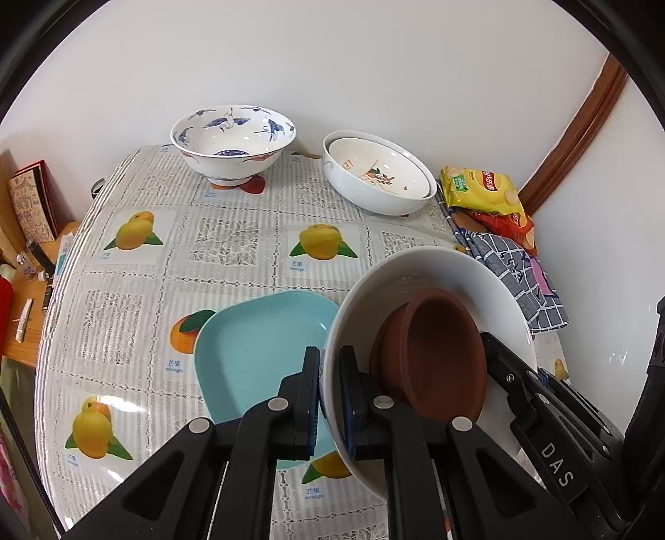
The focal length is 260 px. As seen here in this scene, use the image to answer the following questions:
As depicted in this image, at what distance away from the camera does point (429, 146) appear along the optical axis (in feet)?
1.480

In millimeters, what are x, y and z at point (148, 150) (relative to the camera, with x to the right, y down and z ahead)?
(-327, -252, 329)

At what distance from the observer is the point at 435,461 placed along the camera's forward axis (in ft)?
0.209

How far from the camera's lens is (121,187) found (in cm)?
27.4

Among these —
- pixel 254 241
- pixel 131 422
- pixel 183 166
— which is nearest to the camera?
pixel 131 422

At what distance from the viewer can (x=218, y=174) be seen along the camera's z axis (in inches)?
10.94

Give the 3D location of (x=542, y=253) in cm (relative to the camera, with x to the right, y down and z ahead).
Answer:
(61.6, -10.4, 53.9)

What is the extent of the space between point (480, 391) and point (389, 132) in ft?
1.566

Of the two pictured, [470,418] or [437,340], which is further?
[437,340]

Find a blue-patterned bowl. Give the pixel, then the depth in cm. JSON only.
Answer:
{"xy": [232, 141], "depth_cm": 35.0}

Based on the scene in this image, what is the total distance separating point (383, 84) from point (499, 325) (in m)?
0.432

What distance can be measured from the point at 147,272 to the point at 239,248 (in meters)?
0.112

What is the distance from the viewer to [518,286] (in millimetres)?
317

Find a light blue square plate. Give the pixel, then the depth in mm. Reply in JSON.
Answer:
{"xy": [257, 344], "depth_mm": 223}

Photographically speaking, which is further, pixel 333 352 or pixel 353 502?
pixel 353 502

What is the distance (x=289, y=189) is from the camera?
36.1 cm

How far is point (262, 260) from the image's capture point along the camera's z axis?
282 mm

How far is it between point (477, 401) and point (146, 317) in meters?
0.283

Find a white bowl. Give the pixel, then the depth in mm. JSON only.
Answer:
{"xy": [436, 274], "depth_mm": 132}

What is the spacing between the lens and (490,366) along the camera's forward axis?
0.390 feet
